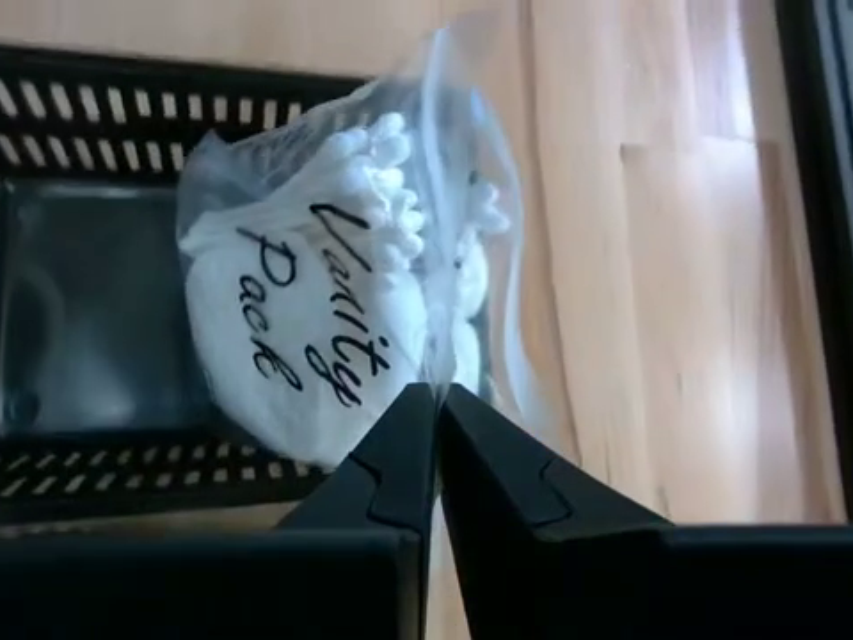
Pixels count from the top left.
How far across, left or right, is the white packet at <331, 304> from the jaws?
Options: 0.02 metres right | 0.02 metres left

0.02 metres left

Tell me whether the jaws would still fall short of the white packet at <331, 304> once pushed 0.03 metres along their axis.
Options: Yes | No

No

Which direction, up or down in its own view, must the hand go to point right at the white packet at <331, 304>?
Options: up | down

up

